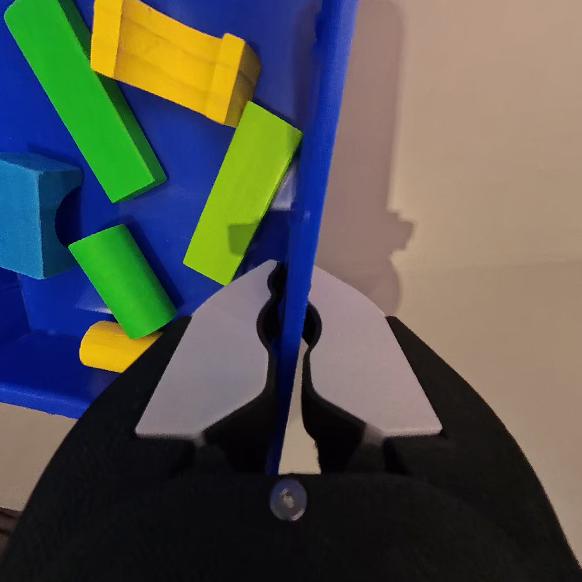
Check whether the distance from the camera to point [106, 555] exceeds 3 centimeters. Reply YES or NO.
YES
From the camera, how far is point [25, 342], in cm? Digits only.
21.3
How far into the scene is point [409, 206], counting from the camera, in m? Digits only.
0.163
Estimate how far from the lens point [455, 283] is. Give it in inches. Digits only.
6.9
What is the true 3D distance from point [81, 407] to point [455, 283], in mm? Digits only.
227
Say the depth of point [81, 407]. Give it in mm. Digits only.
182
